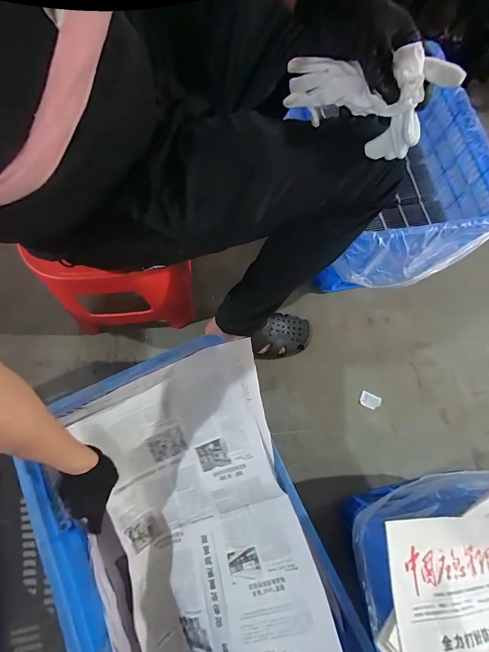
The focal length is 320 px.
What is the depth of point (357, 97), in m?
0.34
